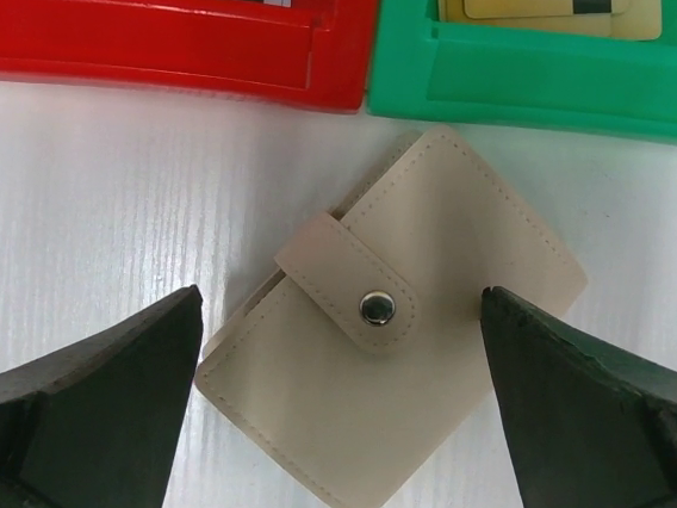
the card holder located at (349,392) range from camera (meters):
0.15
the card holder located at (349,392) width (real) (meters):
0.08
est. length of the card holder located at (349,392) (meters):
0.11
